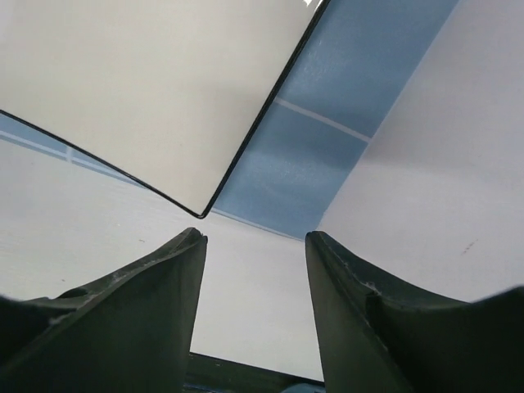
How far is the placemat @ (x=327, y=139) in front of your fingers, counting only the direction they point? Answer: 5.8 centimeters ahead.
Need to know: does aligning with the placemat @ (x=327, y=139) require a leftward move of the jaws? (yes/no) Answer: no
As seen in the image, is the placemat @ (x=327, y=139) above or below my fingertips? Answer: In the image, the placemat @ (x=327, y=139) is above the fingertips.
